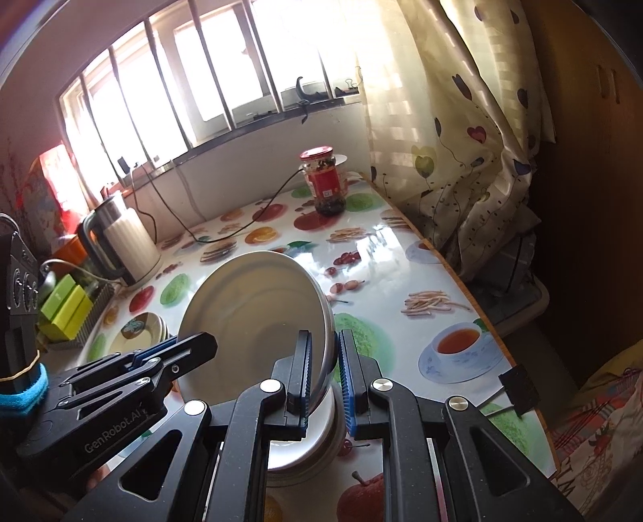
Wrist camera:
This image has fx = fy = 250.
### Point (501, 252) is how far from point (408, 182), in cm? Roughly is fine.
32cm.

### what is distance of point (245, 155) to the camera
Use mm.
612mm.

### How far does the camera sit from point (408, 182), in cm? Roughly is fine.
53cm.

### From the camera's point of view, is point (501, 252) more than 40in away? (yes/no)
No.

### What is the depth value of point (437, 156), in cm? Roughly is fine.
45cm.

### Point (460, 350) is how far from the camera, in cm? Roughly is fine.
22cm.

